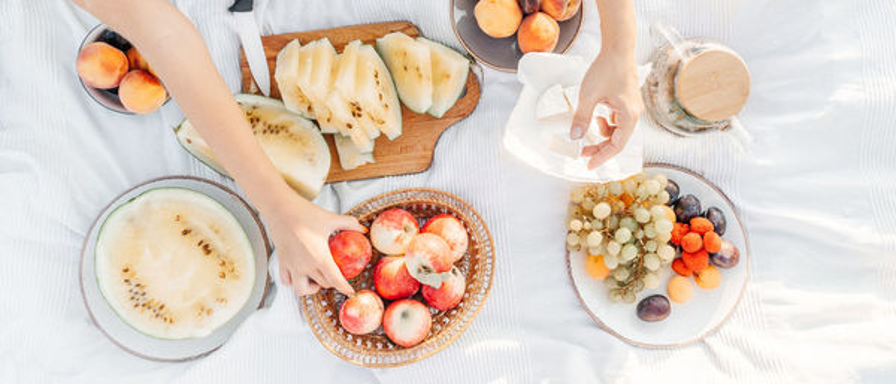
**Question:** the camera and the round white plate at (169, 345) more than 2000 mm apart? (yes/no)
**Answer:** no

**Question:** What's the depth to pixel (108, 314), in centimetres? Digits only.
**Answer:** 99.9

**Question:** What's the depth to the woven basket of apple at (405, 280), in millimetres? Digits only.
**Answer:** 936

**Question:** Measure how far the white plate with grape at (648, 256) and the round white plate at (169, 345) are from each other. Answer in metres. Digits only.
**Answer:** 0.696

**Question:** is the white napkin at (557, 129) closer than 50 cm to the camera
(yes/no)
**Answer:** no

